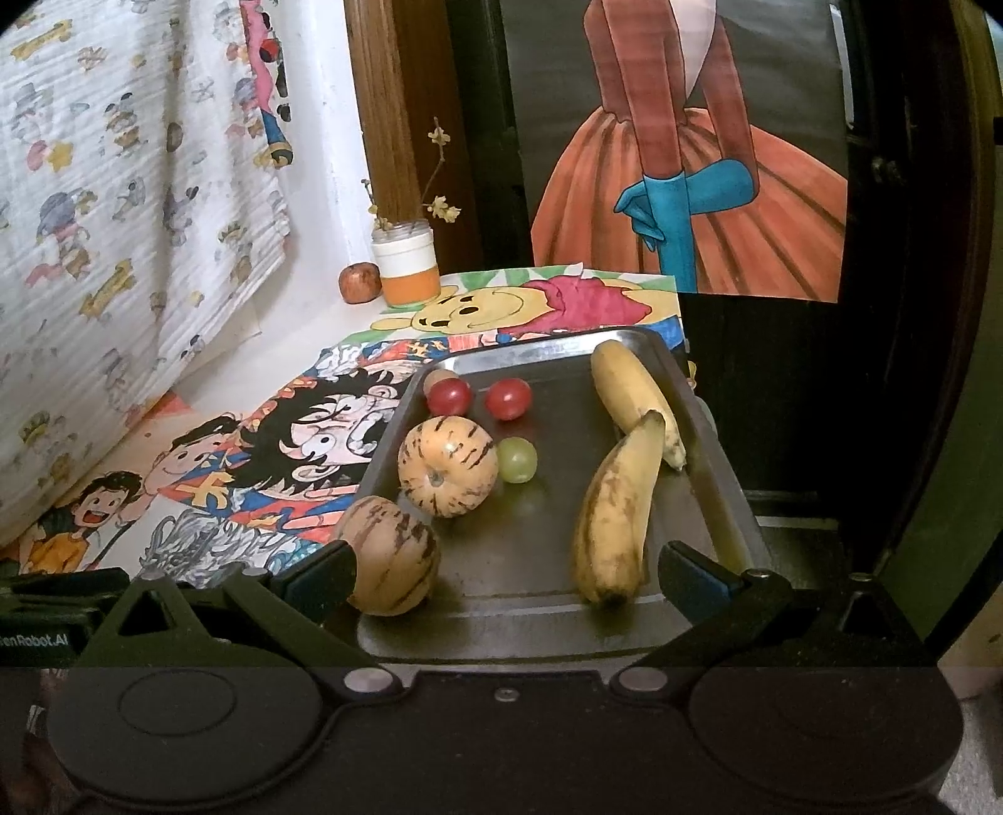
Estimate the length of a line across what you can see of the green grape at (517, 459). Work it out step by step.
Real size ≈ 2.7 cm
Edges: (515, 436), (520, 483)
Size in pixels = sqrt((520 - 515)^2 + (483 - 436)^2) = 47 px
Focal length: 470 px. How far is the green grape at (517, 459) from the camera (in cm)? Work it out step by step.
Distance from the camera = focal length * real size / size in pixels = 470 * 2.7 / 47 = 27.0 cm
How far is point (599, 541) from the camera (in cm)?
18.2
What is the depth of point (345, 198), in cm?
65.3
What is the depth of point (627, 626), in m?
0.176
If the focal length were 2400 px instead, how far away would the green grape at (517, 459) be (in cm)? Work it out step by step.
Distance from the camera = focal length * real size / size in pixels = 2400 * 2.7 / 47 = 137.9 cm
